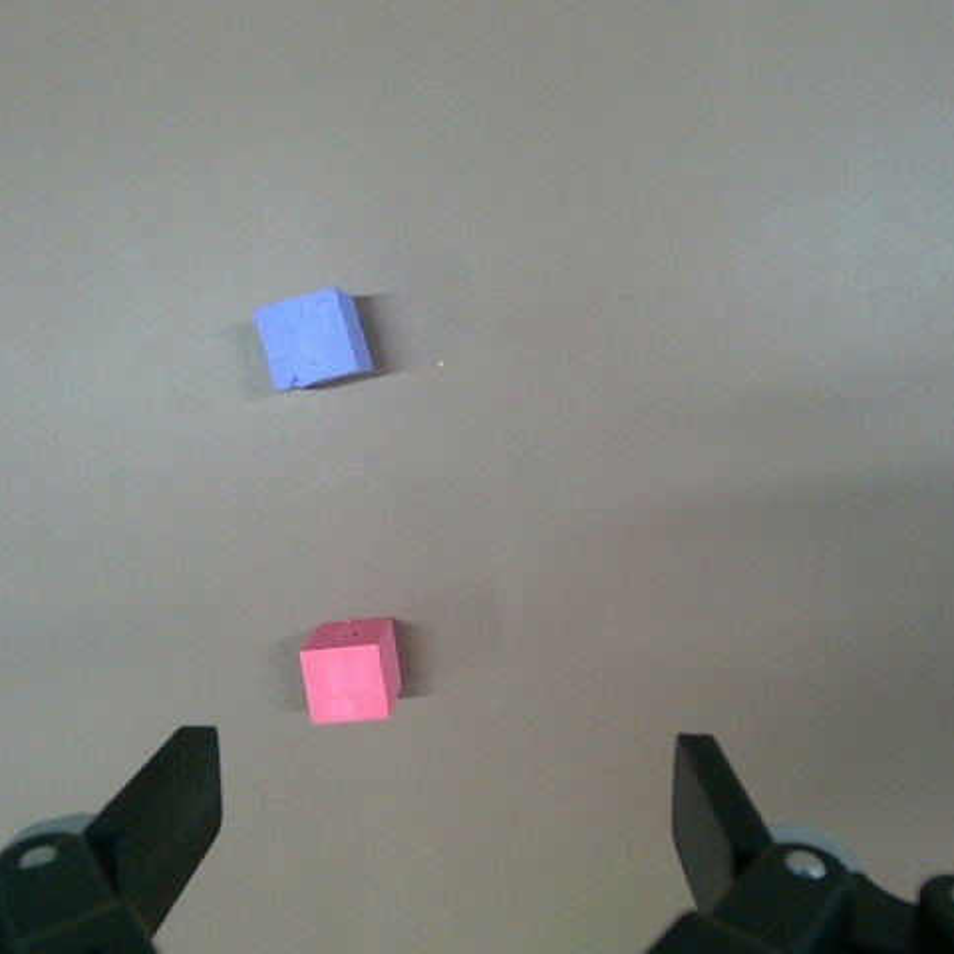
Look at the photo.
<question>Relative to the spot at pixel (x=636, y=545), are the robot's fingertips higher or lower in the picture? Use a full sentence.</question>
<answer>The robot's fingertips are lower in the picture.</answer>
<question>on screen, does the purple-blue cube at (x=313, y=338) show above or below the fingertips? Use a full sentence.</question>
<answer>In the 2D image, the purple-blue cube at (x=313, y=338) is above the fingertips.</answer>
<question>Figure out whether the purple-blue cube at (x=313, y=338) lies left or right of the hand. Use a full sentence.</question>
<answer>With respect to the fingers, the purple-blue cube at (x=313, y=338) is located on the left.</answer>
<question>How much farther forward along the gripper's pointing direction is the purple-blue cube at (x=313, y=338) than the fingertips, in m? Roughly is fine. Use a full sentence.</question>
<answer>The axial distance from the jaws to the purple-blue cube at (x=313, y=338) is 0.39 meters.</answer>
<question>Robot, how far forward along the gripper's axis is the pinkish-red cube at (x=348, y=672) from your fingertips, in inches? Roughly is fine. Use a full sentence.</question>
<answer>In the gripper's forward direction, the gap from the tips to the pinkish-red cube at (x=348, y=672) measures 16 inches.</answer>
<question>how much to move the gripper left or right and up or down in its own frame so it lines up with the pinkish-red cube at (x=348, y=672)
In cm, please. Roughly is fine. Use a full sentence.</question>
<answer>The alignment correction needed for the pinkish-red cube at (x=348, y=672) in the tool frame is 10 centimeters to the left and 11 centimeters down.</answer>
